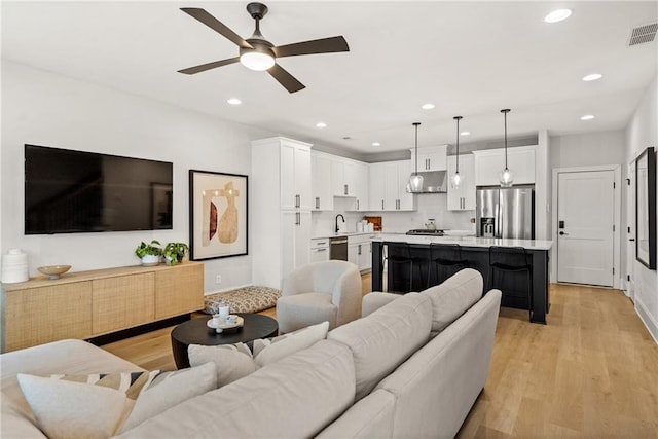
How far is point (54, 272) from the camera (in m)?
3.371
